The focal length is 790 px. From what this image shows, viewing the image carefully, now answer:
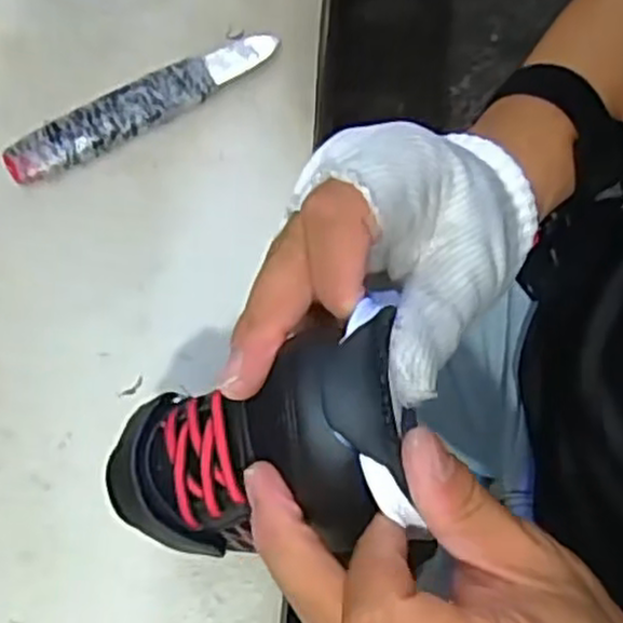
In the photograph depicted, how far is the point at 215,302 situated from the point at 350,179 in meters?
0.205

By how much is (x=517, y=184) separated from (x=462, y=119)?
1054mm

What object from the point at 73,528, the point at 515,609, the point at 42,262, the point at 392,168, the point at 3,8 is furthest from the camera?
the point at 3,8

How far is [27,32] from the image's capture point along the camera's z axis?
49.9 centimetres

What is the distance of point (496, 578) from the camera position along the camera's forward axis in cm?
23.9

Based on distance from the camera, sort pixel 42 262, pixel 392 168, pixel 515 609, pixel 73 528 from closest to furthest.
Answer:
pixel 515 609
pixel 392 168
pixel 73 528
pixel 42 262

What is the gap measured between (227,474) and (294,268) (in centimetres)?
7.7

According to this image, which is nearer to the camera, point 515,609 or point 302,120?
point 515,609

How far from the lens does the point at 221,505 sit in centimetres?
28.7

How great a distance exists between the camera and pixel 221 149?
1.547 ft

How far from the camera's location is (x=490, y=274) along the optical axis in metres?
0.288

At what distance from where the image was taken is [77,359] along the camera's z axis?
1.424 feet

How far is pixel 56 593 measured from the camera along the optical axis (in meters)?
0.392

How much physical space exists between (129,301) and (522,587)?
0.926 feet

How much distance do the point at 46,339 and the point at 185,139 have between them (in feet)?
0.450

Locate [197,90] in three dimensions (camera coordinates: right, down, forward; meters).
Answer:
(-0.064, -0.126, 0.469)

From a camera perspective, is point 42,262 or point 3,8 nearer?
point 42,262

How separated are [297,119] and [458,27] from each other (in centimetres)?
95.8

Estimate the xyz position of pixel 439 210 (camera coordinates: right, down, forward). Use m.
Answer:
(0.046, -0.036, 0.282)

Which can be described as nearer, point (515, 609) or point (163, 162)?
point (515, 609)

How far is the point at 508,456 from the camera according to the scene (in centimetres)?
54.5

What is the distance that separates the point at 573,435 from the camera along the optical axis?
418 mm

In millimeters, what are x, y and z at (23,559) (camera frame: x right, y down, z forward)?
(-141, 123, 397)
